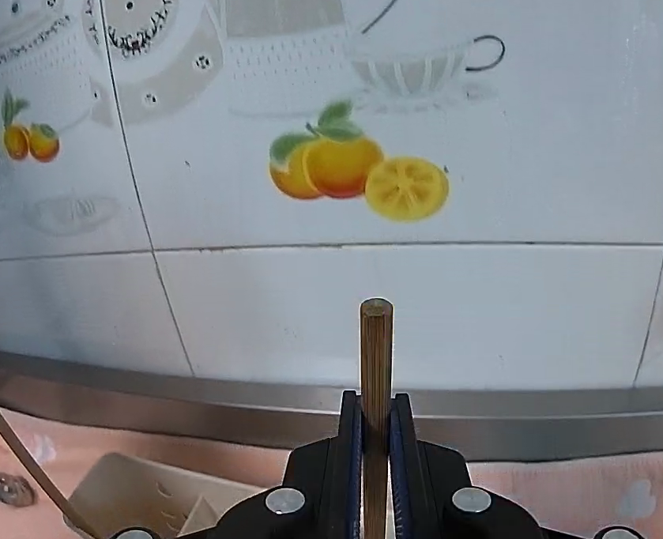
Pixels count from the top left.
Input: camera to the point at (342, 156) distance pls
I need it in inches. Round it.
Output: It's roughly 10 inches from the lens.
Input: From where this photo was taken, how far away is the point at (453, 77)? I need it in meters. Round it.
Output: The camera is 0.23 meters from the point at (453, 77).
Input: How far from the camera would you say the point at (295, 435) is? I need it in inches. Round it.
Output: Approximately 13 inches.
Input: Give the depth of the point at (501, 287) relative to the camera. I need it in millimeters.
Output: The point at (501, 287) sits about 275 millimeters away.
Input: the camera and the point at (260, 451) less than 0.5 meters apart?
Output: yes
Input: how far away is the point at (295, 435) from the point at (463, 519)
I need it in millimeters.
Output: My estimate is 287 millimeters.
